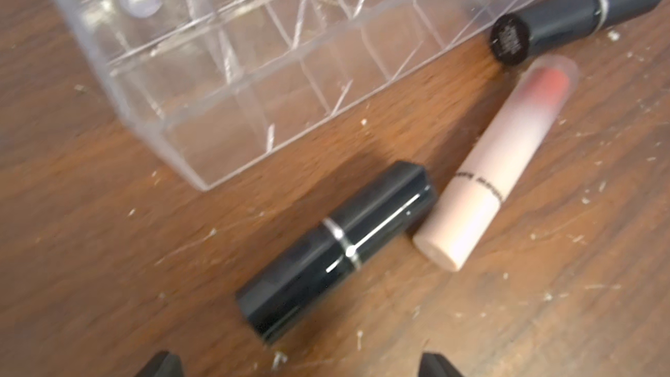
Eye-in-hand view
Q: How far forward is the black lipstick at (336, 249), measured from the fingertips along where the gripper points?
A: about 2.9 cm
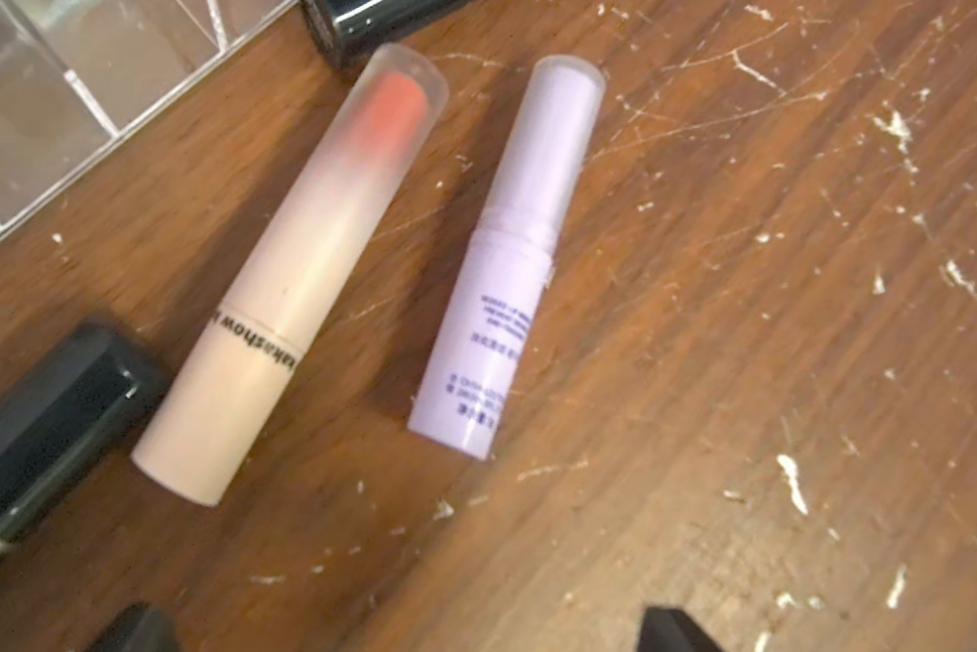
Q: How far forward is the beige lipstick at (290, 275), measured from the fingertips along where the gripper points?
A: about 5.0 cm
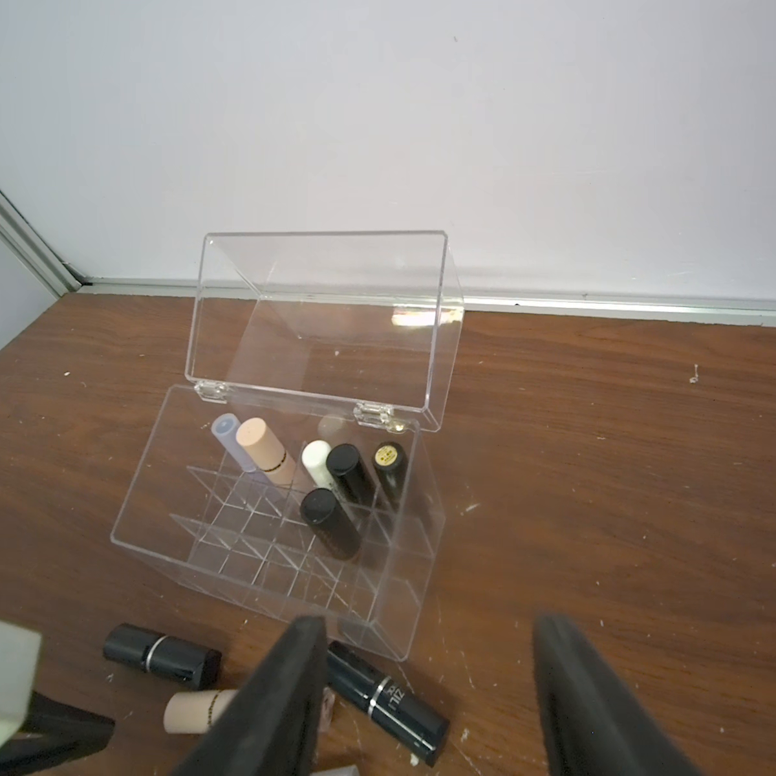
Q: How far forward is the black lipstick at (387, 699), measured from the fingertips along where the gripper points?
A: about 7.4 cm
